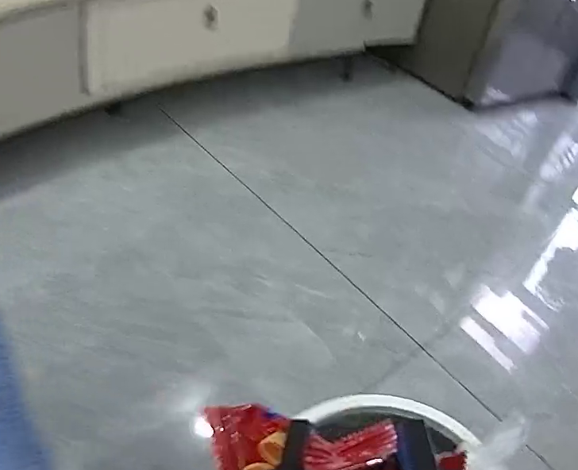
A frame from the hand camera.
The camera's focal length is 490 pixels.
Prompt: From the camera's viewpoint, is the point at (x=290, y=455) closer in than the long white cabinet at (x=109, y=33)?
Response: yes

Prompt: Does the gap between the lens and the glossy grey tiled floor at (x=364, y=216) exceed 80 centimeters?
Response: yes

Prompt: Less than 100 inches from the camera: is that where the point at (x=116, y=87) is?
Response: yes

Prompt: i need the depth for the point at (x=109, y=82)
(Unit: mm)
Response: 1090 millimeters or so.

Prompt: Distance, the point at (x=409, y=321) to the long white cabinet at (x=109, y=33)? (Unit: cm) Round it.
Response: ~91 centimeters

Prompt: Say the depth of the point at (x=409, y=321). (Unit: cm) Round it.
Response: 89 centimeters from the camera.

